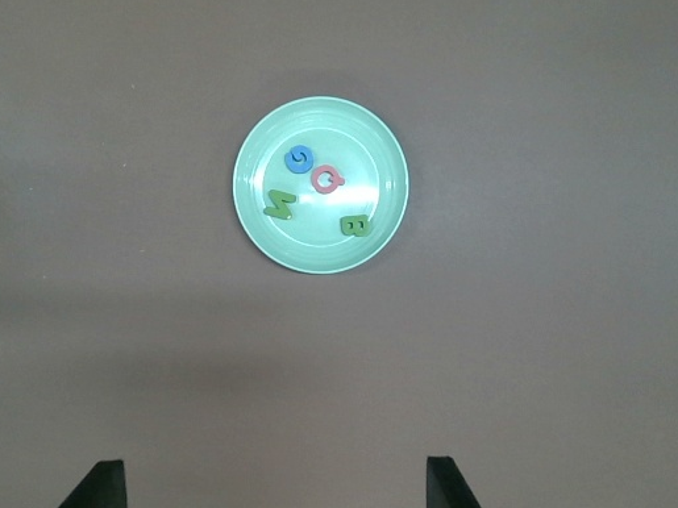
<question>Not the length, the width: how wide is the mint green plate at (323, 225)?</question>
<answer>19.7cm</answer>
